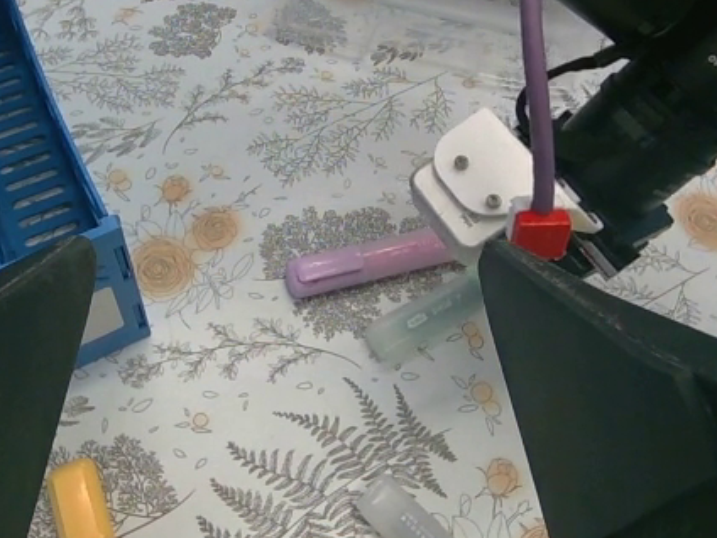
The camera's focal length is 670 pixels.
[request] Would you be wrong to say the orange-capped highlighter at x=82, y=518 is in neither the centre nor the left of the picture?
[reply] yes
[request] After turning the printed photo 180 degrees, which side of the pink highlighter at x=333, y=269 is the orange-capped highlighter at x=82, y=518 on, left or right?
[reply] right
